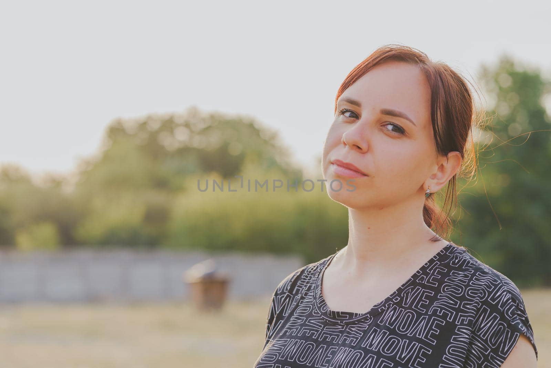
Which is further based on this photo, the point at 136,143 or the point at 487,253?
the point at 136,143

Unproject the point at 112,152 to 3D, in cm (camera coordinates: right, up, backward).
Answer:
(-868, 169, -2986)

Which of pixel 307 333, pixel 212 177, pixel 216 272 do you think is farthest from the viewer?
pixel 212 177

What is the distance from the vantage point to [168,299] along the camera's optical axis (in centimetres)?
1645

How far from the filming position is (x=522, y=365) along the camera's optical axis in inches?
43.4

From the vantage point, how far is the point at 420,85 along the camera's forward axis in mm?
1272

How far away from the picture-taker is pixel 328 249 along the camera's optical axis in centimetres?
2111

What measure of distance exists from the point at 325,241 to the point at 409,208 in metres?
20.0

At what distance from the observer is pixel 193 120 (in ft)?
89.9

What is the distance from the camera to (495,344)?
43.7 inches

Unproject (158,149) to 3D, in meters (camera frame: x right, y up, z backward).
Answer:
(-6.22, 1.81, -29.84)

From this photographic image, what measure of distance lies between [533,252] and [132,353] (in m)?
20.4

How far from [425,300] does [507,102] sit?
26693mm

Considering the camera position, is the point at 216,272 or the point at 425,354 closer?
the point at 425,354

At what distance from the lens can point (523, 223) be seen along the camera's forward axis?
24250 millimetres

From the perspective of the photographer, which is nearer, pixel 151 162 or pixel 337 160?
pixel 337 160

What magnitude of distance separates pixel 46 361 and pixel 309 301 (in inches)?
297

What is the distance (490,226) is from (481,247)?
3.81 feet

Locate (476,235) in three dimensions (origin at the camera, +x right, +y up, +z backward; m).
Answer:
(8.47, -2.16, -23.64)

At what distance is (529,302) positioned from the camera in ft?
58.9

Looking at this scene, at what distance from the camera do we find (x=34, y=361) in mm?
7895

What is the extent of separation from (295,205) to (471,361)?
20.1 meters

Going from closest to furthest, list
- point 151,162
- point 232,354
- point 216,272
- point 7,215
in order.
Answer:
1. point 232,354
2. point 216,272
3. point 7,215
4. point 151,162
